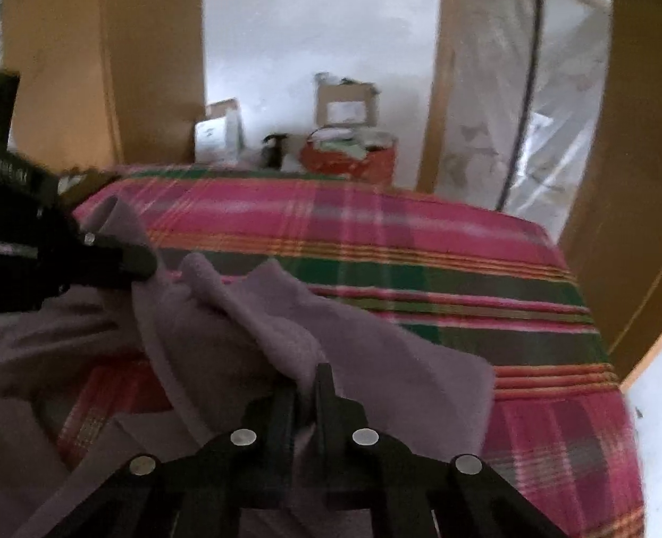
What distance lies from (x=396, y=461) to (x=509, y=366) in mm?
180

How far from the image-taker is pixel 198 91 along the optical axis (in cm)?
118.2

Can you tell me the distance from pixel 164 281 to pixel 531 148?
1650mm

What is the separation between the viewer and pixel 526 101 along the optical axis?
1.158m

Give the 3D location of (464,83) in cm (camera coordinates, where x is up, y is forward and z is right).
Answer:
(82.2, 120.4, 60.1)

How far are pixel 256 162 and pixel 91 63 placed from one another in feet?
2.573

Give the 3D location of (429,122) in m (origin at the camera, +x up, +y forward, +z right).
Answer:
(0.553, 1.118, 0.376)

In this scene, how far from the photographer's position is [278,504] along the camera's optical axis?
2.44 inches

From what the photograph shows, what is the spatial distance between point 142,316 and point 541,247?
41.8cm

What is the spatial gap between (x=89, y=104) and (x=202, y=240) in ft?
3.103

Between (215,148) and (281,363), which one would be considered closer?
(281,363)

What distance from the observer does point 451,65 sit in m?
0.964

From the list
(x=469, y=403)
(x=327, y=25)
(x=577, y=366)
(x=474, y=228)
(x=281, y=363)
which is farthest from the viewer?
(x=327, y=25)

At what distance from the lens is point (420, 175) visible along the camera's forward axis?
4.092 feet

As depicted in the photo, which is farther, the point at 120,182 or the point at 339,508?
the point at 120,182

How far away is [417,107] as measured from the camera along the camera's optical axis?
3.592 ft

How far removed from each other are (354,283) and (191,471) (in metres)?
0.218

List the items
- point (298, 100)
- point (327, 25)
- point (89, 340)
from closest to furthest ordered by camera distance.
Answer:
point (89, 340)
point (327, 25)
point (298, 100)

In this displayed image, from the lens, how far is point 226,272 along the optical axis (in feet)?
0.881

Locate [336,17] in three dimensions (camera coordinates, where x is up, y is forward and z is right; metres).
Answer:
(0.932, 0.956, 0.040)

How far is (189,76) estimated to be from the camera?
1092 millimetres

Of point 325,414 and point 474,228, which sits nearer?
point 325,414

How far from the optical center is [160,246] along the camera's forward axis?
0.964 feet
